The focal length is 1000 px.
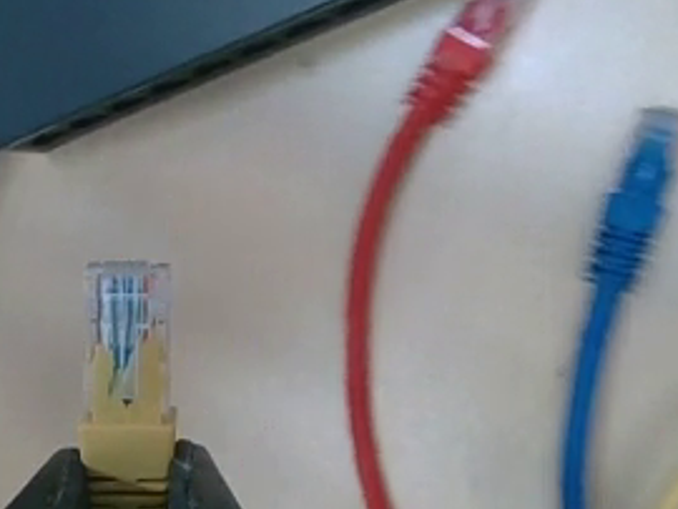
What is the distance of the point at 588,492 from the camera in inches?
10.45

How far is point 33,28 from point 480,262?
143 mm

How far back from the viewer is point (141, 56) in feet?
0.903

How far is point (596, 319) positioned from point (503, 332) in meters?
0.025

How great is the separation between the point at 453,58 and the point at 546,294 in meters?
0.065

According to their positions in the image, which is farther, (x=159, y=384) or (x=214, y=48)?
(x=214, y=48)

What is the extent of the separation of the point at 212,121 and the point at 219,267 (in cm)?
4.3

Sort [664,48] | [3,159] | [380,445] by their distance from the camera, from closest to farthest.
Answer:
1. [664,48]
2. [380,445]
3. [3,159]

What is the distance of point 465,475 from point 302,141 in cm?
10.3

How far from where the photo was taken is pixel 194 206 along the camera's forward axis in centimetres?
29.9

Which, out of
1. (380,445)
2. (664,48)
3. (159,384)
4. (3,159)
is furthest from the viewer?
(3,159)

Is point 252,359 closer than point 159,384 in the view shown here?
No

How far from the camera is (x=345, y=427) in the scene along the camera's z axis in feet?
0.939

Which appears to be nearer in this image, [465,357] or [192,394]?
[465,357]

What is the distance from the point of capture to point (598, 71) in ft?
0.858

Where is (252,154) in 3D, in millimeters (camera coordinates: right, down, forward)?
(-26, -29, 292)

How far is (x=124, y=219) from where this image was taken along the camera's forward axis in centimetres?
30.6

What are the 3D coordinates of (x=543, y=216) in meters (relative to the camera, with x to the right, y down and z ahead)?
(0.051, -0.009, 0.267)

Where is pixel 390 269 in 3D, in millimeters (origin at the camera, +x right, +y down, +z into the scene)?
(13, 4, 280)

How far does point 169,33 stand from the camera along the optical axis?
27.2 centimetres

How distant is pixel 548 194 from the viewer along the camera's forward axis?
26.7 centimetres

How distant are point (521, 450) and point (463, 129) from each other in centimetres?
8.6

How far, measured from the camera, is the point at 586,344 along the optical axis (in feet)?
0.843
